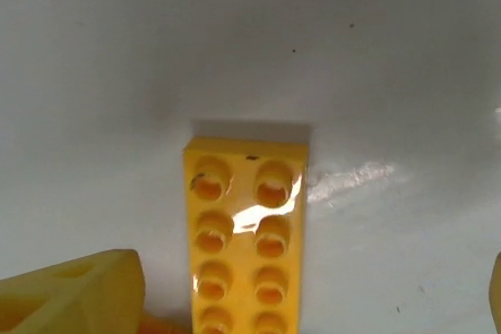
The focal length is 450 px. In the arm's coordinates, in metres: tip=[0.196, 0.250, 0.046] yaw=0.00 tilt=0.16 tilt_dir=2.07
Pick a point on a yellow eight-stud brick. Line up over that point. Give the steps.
Yellow eight-stud brick: at (244, 240)
Spot straight below the gripper: (327, 198)
Error right in the picture ≈ -0.021 m
Error up in the picture ≈ -0.008 m
Picture right, in the arm's axes = (cos(yaw), sin(yaw)) = (cos(0.00), sin(0.00)) = (1.000, 0.000)
Picture up, in the arm's axes = (-sin(yaw), cos(yaw)) = (0.000, 1.000)
Move = error right · picture right + error up · picture up = -0.021 · (1.000, 0.000) + (-0.008) · (0.000, 1.000) = (-0.021, -0.008) m
Target = tip + move = (0.196, 0.250) + (-0.021, -0.008) = (0.175, 0.242) m
Length of the move = √((-0.021)² + (-0.008)²) = 0.022 m
Lined up before moving (within 0.02 m)? 0.022 ≥ 0.02, so no
